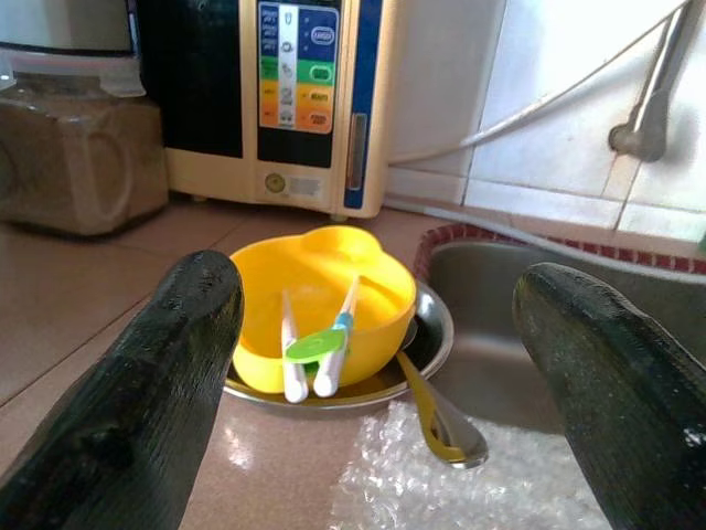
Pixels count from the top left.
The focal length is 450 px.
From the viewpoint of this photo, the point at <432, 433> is 0.165 meters away.
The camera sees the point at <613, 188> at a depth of 0.529 meters.
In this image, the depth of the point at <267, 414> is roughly 0.223 meters.
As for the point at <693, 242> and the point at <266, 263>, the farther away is the point at <693, 242>.
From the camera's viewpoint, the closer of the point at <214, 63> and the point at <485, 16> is the point at <214, 63>.
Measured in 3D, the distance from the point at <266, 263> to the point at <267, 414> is 0.093 meters.
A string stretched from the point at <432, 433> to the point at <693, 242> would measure 0.533 meters.
